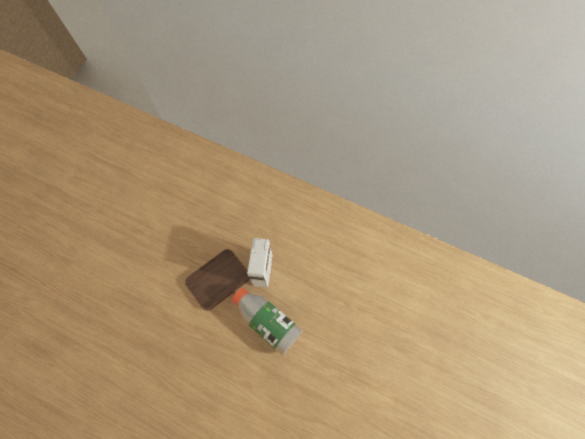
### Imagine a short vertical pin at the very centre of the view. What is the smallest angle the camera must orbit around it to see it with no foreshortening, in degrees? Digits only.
69

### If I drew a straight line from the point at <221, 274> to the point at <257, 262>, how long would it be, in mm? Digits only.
123

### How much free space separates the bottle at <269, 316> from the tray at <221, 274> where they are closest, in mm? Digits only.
12

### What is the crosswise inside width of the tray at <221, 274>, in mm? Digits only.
67

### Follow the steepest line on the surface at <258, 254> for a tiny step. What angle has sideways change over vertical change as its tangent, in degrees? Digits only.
90

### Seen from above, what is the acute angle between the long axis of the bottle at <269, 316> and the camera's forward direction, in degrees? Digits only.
47

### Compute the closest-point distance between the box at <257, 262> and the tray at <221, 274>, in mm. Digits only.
9

